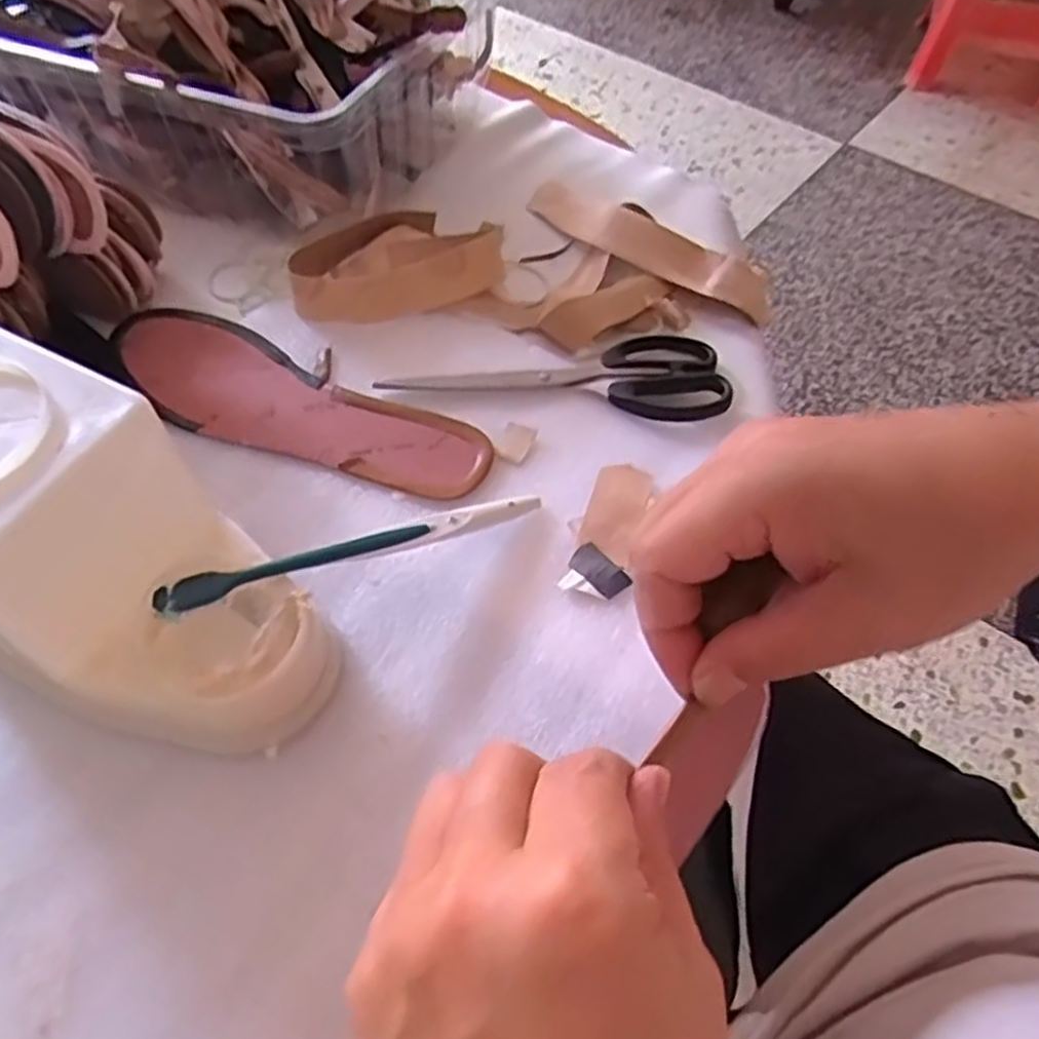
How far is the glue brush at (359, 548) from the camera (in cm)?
36.9
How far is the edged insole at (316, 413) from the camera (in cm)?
46.3
